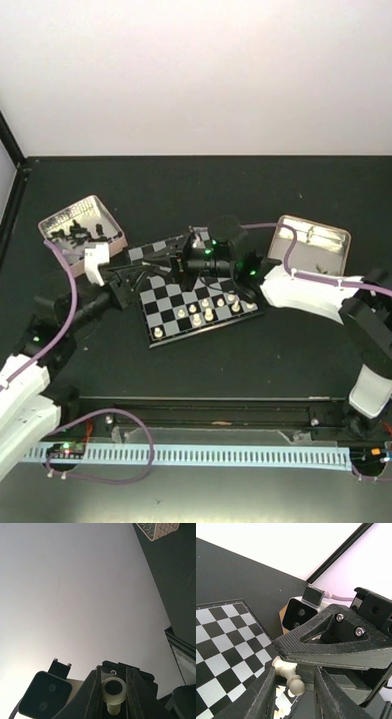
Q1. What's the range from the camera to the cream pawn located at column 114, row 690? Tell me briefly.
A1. Depth: 0.08 metres.

